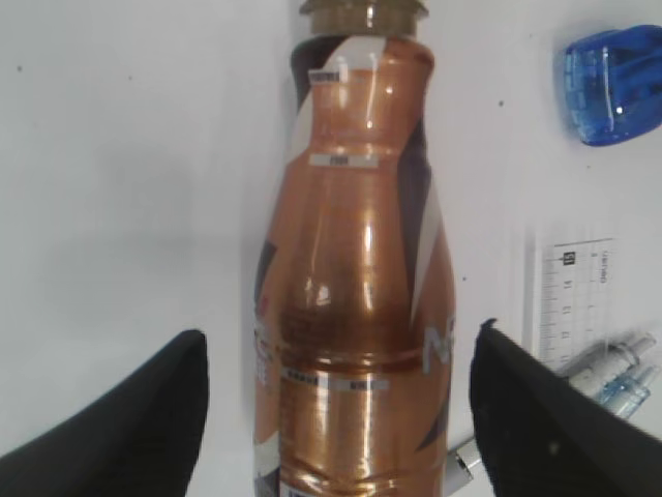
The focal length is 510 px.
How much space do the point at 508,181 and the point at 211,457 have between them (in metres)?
0.141

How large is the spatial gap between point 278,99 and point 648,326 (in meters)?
0.179

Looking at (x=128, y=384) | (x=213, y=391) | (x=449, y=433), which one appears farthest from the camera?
(x=449, y=433)

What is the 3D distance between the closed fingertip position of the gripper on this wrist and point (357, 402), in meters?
0.009

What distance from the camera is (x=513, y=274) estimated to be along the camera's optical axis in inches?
7.54

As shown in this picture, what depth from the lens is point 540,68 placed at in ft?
0.579

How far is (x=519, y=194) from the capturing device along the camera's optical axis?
185mm

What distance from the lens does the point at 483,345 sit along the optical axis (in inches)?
4.34

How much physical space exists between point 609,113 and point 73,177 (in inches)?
6.62

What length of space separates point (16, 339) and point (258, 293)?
0.249 ft

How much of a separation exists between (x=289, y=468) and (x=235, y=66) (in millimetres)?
112

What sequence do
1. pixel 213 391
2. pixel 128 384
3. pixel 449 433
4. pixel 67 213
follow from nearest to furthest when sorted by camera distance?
pixel 128 384, pixel 67 213, pixel 213 391, pixel 449 433

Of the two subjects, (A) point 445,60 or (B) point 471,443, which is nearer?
(A) point 445,60

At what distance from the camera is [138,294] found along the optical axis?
0.157 m

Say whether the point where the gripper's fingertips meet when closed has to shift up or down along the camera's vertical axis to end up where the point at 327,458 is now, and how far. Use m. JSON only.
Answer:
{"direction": "down", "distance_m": 0.023}

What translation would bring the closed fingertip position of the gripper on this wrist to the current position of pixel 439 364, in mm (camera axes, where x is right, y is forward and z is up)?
(25, 7, -2)

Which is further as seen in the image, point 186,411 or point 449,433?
point 449,433

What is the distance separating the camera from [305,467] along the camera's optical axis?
0.126 m

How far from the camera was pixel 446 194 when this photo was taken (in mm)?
177

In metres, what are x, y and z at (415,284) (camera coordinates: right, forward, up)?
(0.020, 0.120, -0.012)

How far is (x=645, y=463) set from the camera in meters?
0.068

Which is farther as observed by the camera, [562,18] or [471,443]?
[471,443]

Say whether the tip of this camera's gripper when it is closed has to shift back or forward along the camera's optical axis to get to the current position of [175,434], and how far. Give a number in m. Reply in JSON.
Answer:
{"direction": "back", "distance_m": 0.023}

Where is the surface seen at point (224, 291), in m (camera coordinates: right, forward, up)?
(-0.034, 0.164, -0.019)

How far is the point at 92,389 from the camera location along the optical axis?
0.160 metres

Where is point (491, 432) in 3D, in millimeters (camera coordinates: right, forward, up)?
(33, 107, -42)

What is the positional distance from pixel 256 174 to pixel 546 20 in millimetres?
111
